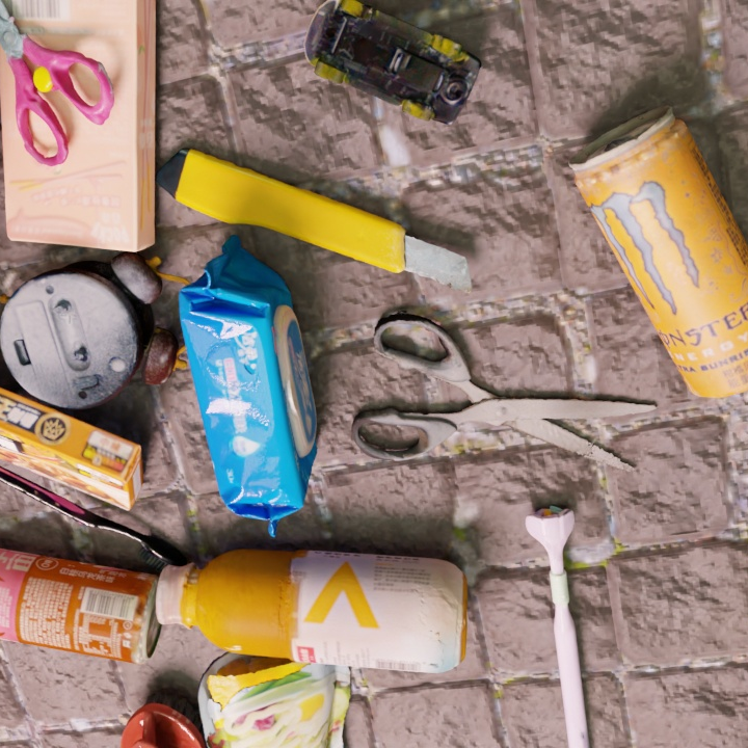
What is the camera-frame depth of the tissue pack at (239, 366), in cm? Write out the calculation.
Opposite edges: (222, 246), (283, 518)
Real span across the line of sight ≈ 15.7 cm
Apparent span = √((283 − 222)² + (518 − 246)²) = 279 px
Focal length ≈ 950 px
Distance from the camera = focal length × real span ÷ apparent span = 950 × 15.7 ÷ 279 = 53.5 cm
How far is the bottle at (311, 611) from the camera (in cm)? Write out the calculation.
Opposite edges: (156, 595), (468, 619)
Real span across the line of sight ≈ 19.3 cm
Apparent span = √((468 − 156)² + (619 − 595)²) = 313 px
Distance from the camera = focal length × real span ÷ apparent span = 950 × 19.3 ÷ 313 = 58.6 cm
